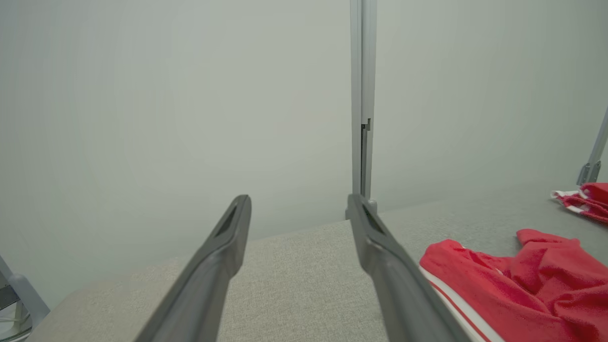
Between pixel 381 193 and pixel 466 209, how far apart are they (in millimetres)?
339

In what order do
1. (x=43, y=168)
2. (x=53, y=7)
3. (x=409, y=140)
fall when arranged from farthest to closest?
(x=409, y=140) → (x=43, y=168) → (x=53, y=7)

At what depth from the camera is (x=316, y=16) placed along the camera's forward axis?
0.564 meters

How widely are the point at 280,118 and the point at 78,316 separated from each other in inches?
20.29

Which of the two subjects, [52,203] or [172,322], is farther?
[52,203]

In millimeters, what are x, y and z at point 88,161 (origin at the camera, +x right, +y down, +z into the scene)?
(-493, -21, 552)

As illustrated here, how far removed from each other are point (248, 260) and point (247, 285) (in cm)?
6.1

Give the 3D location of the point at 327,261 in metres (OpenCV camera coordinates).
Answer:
(0.035, 0.134, 0.365)

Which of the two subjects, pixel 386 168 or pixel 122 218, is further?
pixel 386 168

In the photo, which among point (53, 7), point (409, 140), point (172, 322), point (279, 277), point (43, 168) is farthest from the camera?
point (409, 140)

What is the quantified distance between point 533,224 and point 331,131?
1.497 ft

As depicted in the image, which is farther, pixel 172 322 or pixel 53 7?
pixel 53 7

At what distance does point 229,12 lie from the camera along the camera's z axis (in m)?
0.520

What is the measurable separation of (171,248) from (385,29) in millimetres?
811

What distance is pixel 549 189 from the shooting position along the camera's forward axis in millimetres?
517

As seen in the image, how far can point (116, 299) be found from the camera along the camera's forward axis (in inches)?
13.66

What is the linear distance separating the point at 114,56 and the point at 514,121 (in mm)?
1155

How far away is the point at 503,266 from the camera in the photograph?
0.906ft

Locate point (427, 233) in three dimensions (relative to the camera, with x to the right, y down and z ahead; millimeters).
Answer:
(201, 103, 400)

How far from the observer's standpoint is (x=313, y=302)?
0.297 meters

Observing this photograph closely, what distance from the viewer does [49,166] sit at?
0.534 metres

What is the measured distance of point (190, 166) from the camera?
0.614m

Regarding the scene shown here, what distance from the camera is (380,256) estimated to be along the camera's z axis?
0.241 ft
